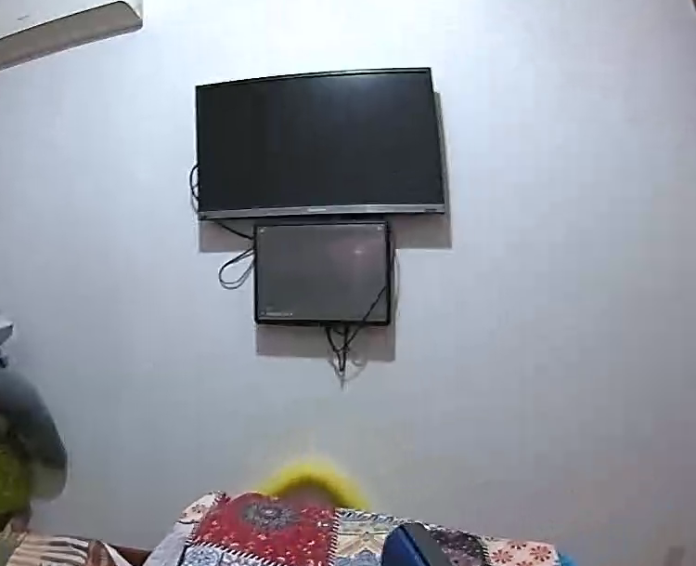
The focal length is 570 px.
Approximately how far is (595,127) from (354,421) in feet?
3.91

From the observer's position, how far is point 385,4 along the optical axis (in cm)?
173.1

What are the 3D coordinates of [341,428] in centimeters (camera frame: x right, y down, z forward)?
(-1.4, 42.7, 167.5)

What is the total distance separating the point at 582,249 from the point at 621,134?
40.7 centimetres

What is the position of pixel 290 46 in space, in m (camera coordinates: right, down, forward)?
(-0.142, -0.766, 1.750)

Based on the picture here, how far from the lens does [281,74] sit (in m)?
1.69

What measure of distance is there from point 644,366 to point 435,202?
80.9 centimetres

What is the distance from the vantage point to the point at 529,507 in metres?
1.61

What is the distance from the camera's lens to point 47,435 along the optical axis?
1.63 m

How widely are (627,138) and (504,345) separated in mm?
783

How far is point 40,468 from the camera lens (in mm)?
1741

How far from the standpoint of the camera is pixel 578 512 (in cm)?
159.6

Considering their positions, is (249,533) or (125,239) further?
(125,239)

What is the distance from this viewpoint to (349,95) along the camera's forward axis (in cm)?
166.1

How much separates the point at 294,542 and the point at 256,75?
1403 millimetres

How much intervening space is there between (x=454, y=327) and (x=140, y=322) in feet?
3.19

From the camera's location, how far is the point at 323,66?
173.7 centimetres

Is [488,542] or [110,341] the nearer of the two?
[488,542]

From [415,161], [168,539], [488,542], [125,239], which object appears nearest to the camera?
[168,539]

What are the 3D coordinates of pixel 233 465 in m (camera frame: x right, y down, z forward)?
(-0.346, 0.564, 1.697)

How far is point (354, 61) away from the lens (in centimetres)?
172.8

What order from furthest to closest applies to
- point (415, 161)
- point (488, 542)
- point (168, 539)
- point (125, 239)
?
point (125, 239) → point (415, 161) → point (488, 542) → point (168, 539)
